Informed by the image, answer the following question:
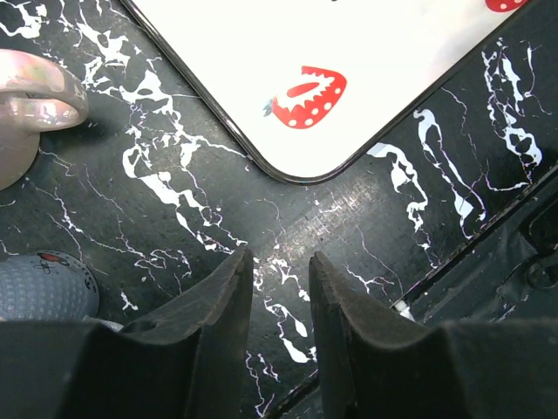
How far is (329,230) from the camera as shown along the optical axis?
28.7 centimetres

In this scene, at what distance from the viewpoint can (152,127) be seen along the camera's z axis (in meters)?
0.264

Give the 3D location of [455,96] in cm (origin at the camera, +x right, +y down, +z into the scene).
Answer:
(14.3, -9.1, 30.1)

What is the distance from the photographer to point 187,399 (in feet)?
0.190

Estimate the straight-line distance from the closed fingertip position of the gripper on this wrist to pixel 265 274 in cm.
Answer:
13.5

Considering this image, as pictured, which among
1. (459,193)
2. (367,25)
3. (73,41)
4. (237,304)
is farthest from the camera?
(459,193)

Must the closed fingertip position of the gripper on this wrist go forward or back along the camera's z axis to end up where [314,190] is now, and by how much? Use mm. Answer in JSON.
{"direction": "forward", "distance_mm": 136}

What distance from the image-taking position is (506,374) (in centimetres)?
3.1

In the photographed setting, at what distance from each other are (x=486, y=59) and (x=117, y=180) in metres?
0.303

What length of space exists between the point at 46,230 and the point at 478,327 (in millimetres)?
282

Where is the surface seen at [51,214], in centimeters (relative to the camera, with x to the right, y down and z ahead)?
(-15.4, 0.3, 25.5)

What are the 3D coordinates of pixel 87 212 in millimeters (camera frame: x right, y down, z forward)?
(-131, 2, 259)

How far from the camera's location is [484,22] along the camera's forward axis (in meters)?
0.296

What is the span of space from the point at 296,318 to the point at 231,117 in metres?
0.154

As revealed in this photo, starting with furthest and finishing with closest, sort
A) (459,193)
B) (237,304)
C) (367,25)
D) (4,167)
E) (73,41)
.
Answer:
(459,193) > (367,25) > (73,41) > (4,167) > (237,304)

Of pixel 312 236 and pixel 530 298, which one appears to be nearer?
pixel 312 236

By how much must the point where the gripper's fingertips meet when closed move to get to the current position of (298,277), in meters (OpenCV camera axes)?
(0.015, 0.032, 0.135)

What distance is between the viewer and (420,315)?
0.304 m

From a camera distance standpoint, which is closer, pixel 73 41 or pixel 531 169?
pixel 73 41

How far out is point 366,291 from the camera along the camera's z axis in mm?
294

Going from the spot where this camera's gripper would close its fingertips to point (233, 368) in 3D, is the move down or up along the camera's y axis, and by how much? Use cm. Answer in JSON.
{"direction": "down", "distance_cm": 2.3}

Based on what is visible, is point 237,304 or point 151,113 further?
point 151,113

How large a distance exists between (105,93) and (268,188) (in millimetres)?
129

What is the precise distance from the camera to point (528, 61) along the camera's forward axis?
1.021 ft

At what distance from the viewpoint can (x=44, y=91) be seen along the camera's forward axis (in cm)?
17.9

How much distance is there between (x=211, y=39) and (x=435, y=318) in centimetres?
27.5

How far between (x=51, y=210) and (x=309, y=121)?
0.622 ft
